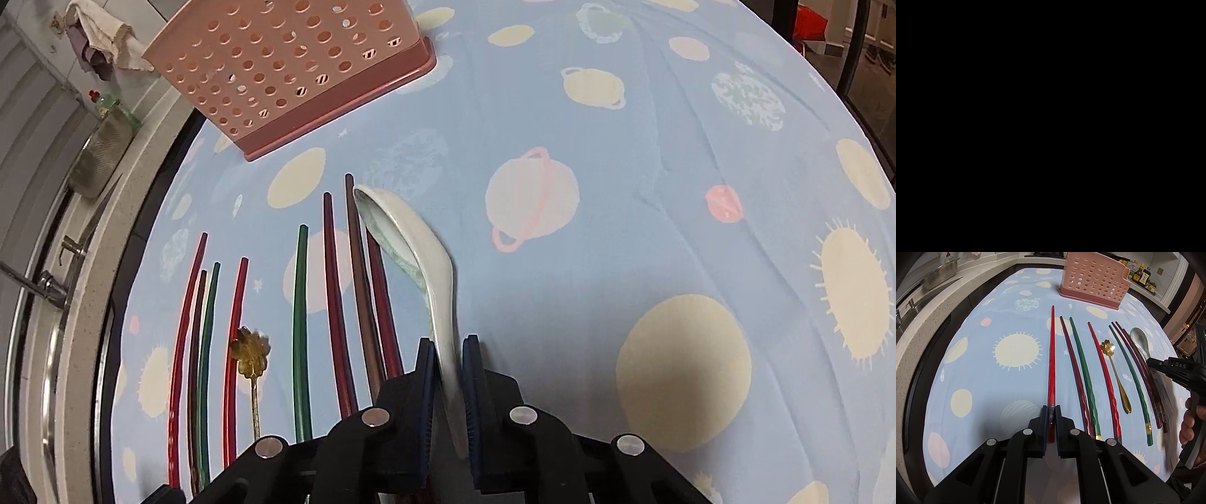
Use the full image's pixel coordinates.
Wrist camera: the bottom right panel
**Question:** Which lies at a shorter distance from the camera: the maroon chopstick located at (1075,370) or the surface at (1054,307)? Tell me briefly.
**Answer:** Should be the maroon chopstick located at (1075,370).

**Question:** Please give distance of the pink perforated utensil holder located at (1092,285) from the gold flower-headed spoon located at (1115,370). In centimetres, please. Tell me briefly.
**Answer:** Close to 22.1 centimetres.

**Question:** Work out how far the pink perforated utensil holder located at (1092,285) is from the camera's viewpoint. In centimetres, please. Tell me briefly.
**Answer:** About 21.3 centimetres from the camera.

